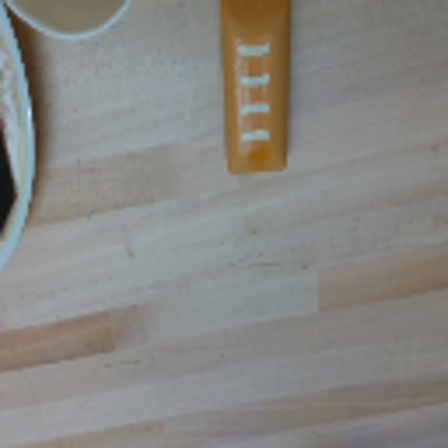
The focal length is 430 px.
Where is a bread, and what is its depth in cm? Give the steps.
Position in the image: (250, 89)
Endpoints: (225, 87), (288, 87)
Apparent span = 288 − 225 = 63 px
True span ≈ 4.5 cm
Depth = focal length × true span ÷ apparent span = 430 × 4.5 ÷ 63 = 30.7 cm
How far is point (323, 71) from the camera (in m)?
0.323
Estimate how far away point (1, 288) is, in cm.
39.2
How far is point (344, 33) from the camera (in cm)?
31.3
